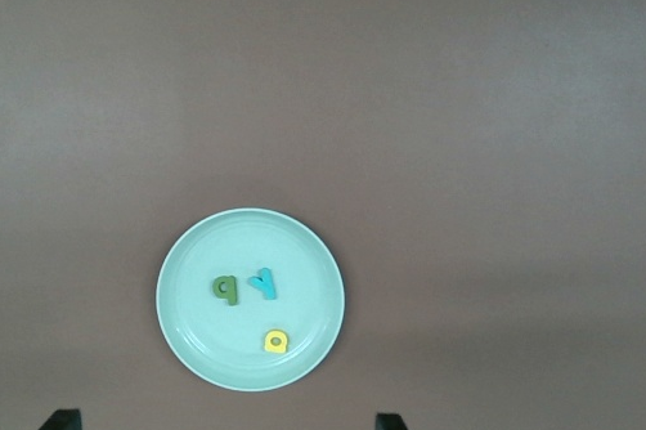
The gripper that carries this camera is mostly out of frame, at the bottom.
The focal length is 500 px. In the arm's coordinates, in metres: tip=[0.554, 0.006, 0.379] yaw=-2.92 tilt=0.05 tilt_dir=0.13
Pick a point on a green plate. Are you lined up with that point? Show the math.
Green plate: at (192, 345)
Spot straight below the gripper: (268, 258)
Offset right in the image ≈ -0.085 m
Offset up in the image ≈ -0.097 m
Image right, in the arm's axes = (cos(yaw), sin(yaw)) = (cos(-2.92), sin(-2.92)) = (-0.976, -0.220)
Image up, in the arm's axes = (-sin(yaw), cos(yaw)) = (0.220, -0.976)
Move = offset right × image right + offset up × image up = -0.085 × (-0.976, -0.220) + (-0.097) × (0.220, -0.976) = (0.062, 0.113) m
Target = tip + move = (0.554, 0.006) + (0.062, 0.113) = (0.616, 0.119) m
Length of the move = √(0.062² + 0.113²) = 0.129 m
Lined up (within 0.02 m)? 0.129 ≥ 0.02, so no
